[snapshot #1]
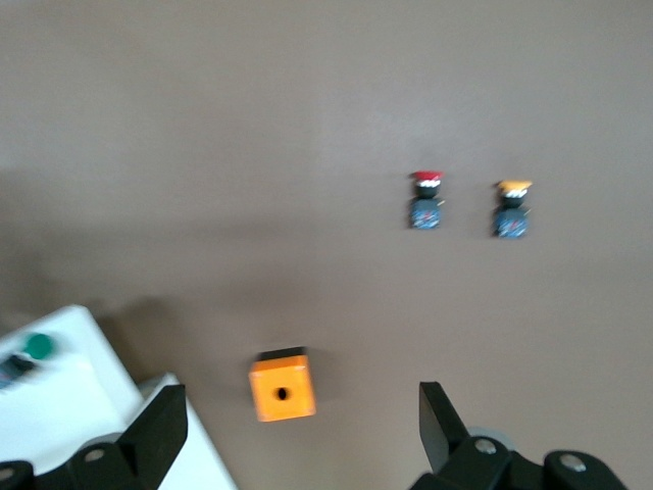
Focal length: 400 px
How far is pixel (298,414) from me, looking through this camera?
Pixel (298,414) sits about 55.1 centimetres away.
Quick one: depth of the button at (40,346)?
The button at (40,346) sits about 47.8 centimetres away.
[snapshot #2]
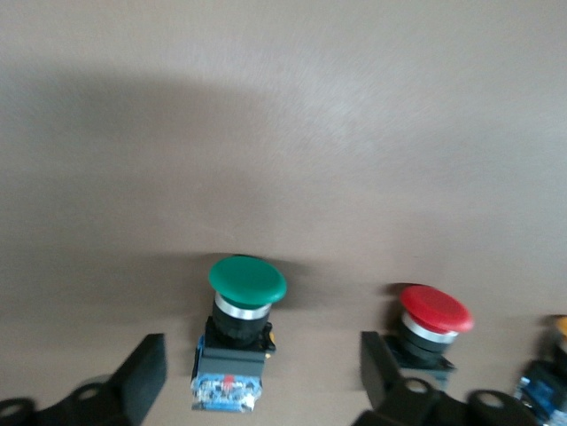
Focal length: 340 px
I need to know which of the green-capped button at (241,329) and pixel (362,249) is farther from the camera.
I'd go with pixel (362,249).
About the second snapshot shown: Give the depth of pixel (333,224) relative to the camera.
18.4 centimetres or so.
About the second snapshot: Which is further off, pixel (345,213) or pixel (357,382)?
Pixel (357,382) sits farther back.
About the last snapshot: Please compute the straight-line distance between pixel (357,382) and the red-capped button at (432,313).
About 7.3 centimetres, straight-line.
